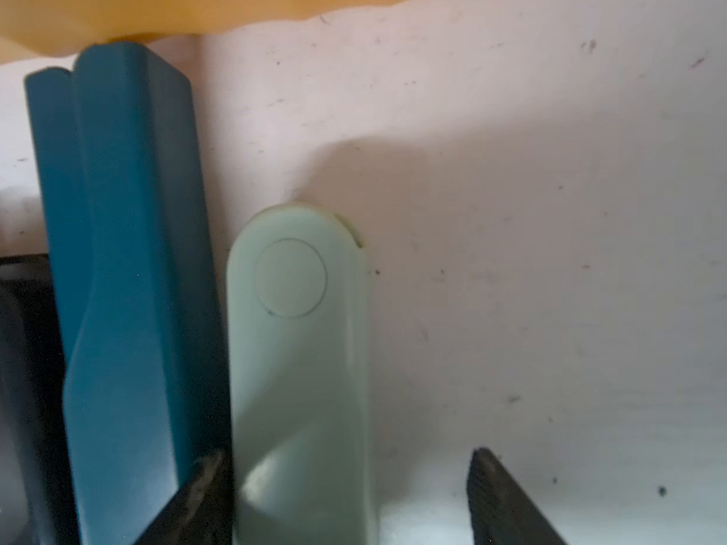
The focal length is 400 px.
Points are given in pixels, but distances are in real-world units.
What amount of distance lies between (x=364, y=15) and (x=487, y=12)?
0.107 ft

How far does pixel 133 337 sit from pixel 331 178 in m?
0.061

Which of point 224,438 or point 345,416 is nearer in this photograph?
point 345,416

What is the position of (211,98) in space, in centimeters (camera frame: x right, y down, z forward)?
(-4.3, -4.6, 10.9)

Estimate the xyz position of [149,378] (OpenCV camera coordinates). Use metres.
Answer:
(-0.050, 0.022, 0.092)

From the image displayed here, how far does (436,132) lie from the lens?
0.106 meters

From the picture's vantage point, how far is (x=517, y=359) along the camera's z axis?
111 mm

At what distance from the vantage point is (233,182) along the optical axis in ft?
0.364

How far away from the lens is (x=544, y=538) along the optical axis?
0.235ft

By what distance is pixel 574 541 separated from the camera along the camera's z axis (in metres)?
0.115

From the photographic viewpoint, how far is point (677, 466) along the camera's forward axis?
0.111 m

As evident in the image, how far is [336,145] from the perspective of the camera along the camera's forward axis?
10.8cm

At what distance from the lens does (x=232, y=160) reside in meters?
0.110

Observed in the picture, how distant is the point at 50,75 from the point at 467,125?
0.105 m

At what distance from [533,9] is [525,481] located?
0.118 metres

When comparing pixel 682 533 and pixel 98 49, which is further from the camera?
pixel 682 533

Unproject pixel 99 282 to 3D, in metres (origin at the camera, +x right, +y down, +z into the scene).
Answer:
(-0.062, 0.002, 0.091)

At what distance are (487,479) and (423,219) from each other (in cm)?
5.9

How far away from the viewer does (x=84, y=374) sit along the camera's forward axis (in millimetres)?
93

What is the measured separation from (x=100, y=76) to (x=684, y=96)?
0.470 feet
